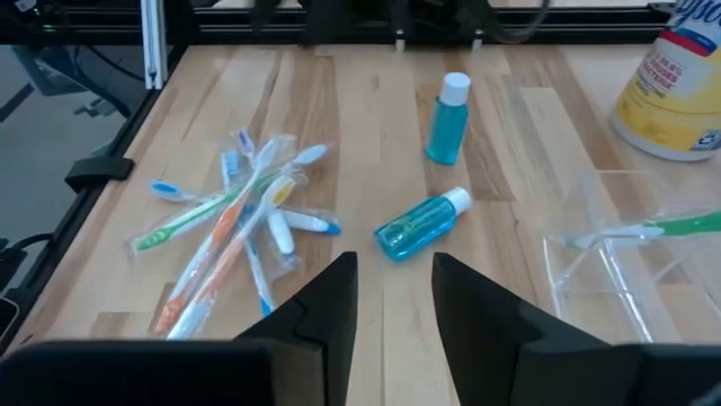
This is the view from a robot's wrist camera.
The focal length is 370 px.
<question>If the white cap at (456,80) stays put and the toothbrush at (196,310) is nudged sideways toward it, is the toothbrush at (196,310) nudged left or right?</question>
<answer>Right.</answer>
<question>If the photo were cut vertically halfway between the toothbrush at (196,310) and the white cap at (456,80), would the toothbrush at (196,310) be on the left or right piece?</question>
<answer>Left.</answer>
